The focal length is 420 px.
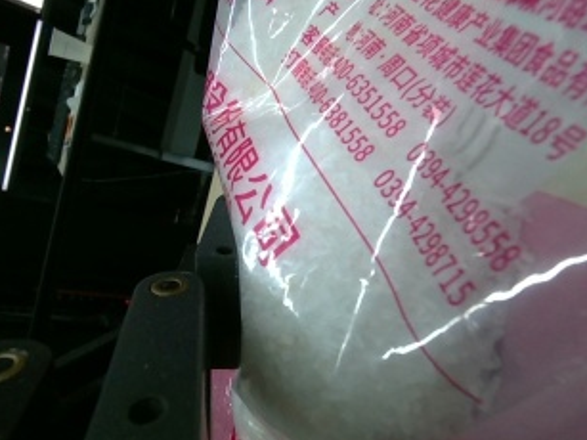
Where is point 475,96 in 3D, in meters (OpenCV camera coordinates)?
(0.029, -0.020, 0.067)

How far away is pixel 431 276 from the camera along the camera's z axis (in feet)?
0.218

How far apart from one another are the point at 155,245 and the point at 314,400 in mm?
1525

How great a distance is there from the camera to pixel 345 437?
7.1cm

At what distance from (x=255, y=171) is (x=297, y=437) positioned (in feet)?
0.174

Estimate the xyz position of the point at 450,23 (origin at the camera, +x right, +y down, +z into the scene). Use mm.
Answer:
(27, -34, 72)

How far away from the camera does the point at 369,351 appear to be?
69 millimetres

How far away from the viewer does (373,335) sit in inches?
2.71

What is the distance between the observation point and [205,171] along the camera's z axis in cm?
166.0

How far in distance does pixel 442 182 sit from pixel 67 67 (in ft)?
5.107

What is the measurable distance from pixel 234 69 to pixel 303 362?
0.231 feet

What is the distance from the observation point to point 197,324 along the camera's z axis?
0.066m

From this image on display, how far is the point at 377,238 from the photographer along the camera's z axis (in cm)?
7.1

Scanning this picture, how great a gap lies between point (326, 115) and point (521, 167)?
0.121ft

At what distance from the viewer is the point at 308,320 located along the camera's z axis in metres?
0.074

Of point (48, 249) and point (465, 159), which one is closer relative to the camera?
point (465, 159)

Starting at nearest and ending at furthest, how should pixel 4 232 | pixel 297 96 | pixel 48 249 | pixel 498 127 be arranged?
pixel 498 127, pixel 297 96, pixel 48 249, pixel 4 232

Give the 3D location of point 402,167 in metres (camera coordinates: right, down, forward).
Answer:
(0.018, -0.009, 0.071)

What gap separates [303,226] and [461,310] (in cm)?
3.1

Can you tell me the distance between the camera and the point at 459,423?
0.212 ft

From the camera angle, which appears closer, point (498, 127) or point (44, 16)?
point (498, 127)

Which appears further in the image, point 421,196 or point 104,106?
point 104,106

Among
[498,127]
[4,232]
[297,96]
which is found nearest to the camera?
[498,127]
